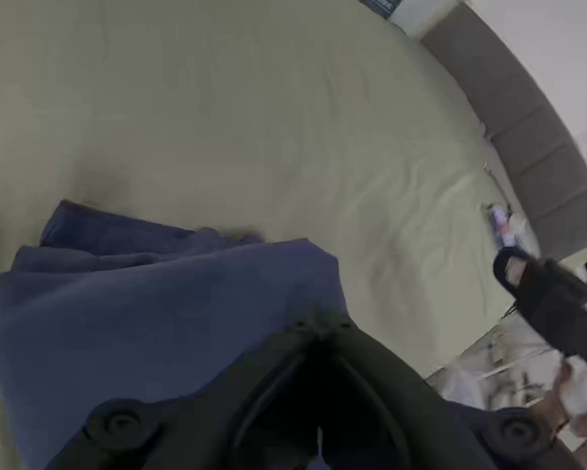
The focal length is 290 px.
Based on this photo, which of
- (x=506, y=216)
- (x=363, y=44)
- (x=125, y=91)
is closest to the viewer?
(x=125, y=91)

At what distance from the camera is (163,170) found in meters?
0.211

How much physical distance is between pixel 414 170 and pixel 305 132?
0.745 feet

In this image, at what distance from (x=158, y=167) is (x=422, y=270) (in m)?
0.335

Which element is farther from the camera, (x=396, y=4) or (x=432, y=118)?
(x=396, y=4)

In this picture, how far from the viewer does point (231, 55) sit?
11.77 inches

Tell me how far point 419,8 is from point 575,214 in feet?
3.563

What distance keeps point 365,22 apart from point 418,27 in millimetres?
586

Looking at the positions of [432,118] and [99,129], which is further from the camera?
[432,118]

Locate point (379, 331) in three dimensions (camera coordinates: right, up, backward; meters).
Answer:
(0.087, -0.104, -0.286)

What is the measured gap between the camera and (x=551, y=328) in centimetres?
14.6

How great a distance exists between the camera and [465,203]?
528 millimetres

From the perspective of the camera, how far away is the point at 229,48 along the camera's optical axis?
0.302 meters

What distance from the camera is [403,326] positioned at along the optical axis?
308mm

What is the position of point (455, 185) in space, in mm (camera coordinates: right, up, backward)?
(334, 95, -528)

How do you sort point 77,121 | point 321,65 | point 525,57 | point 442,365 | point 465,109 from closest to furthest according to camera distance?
1. point 77,121
2. point 442,365
3. point 321,65
4. point 465,109
5. point 525,57

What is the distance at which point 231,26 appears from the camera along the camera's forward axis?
32.0 cm

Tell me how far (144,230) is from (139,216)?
0.60 inches

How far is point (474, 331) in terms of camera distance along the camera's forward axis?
396mm

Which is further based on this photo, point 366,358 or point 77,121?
point 77,121

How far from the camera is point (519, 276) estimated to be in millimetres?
186

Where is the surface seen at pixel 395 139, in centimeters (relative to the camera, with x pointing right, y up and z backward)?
(17.1, 15.8, -44.7)

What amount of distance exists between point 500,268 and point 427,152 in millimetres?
367
